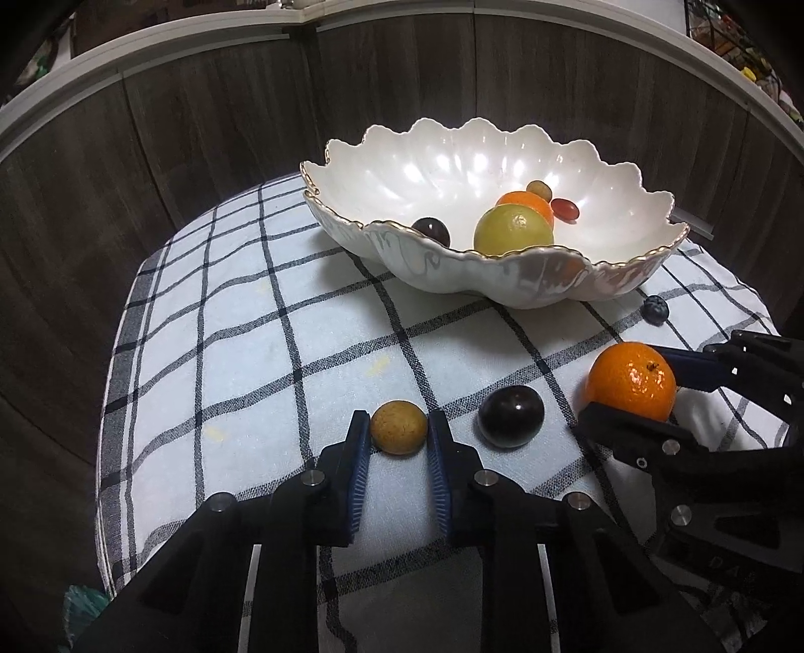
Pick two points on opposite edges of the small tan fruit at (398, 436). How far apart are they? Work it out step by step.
Actual size: about 2.2 cm
Edges: (398, 400), (398, 456)
Size in the image = 456 - 400 = 56 px
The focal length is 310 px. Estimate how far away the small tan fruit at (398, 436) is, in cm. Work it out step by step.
Depth = focal length * actual size / size in the image = 310 * 2.2 / 56 = 12.2 cm
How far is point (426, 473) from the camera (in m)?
0.118
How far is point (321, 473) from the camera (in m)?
0.082
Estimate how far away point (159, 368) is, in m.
0.159
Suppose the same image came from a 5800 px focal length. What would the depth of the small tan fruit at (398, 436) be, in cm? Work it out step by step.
Depth = focal length * actual size / size in the image = 5800 * 2.2 / 56 = 227.9 cm
